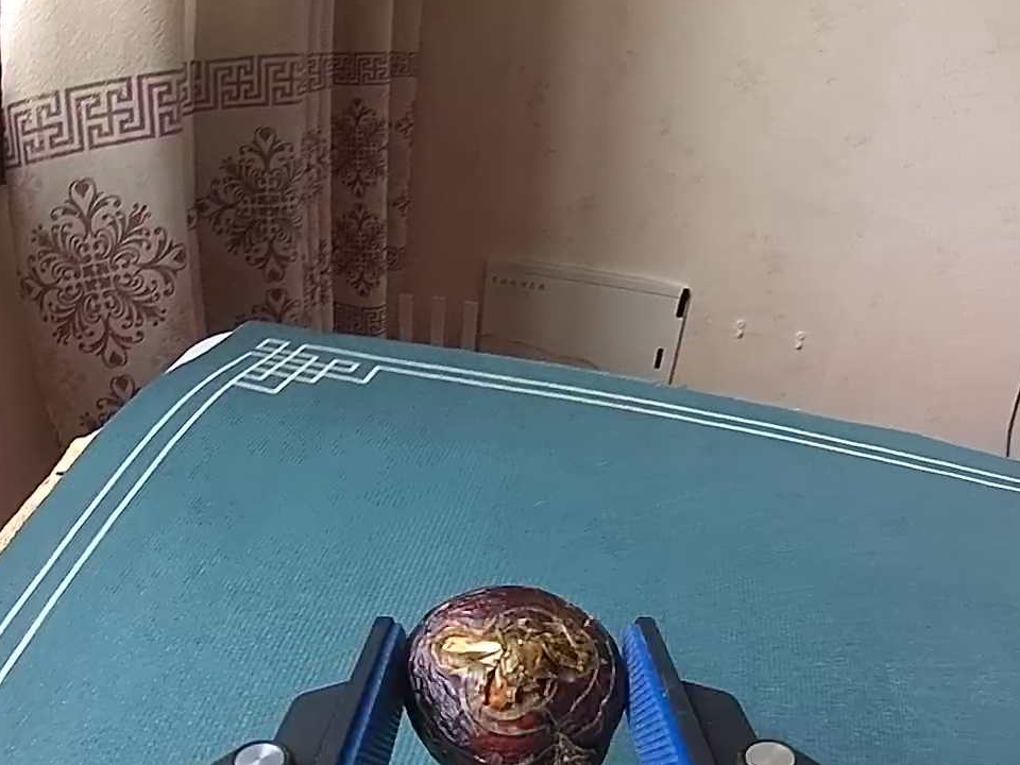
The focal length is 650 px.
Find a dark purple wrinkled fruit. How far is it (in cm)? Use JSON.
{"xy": [519, 690], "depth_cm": 10.2}
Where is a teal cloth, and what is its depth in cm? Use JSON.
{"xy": [908, 609], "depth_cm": 26.5}
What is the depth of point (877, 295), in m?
1.205
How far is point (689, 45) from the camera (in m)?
0.991
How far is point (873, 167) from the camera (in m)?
1.055
